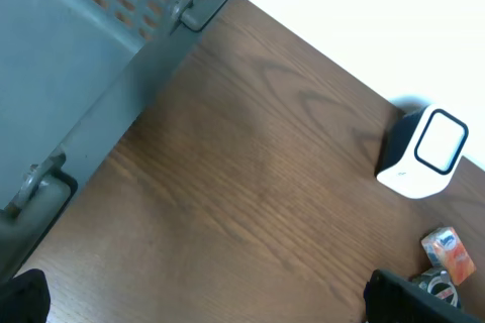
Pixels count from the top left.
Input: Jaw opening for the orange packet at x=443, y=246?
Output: approx. 0.055 meters
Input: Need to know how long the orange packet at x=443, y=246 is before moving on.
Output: approx. 0.081 meters
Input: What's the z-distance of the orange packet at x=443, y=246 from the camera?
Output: approx. 0.491 meters
